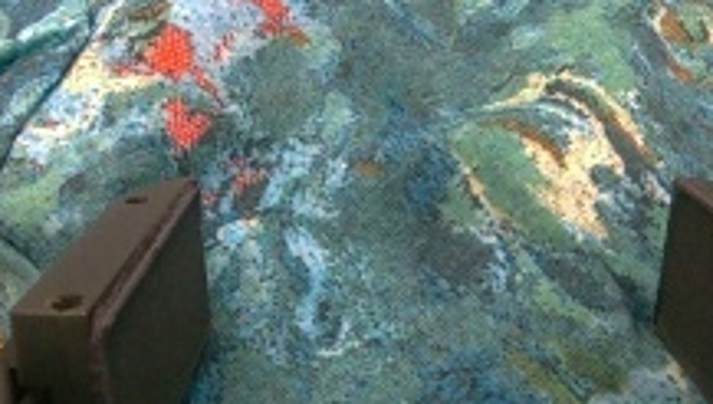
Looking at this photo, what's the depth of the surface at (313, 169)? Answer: 120 mm
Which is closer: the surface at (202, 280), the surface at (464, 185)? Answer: the surface at (202, 280)
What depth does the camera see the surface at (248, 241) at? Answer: 114 mm
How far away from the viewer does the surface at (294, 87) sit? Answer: 128 mm
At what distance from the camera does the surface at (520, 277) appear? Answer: 109 mm
